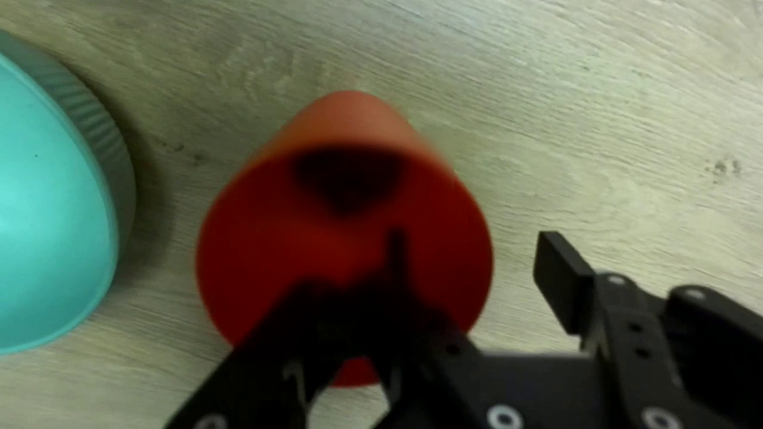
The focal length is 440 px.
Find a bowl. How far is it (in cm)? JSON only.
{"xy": [67, 179], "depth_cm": 22.7}
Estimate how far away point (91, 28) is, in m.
0.20
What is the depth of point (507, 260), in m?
0.28
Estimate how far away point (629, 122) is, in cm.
24.2
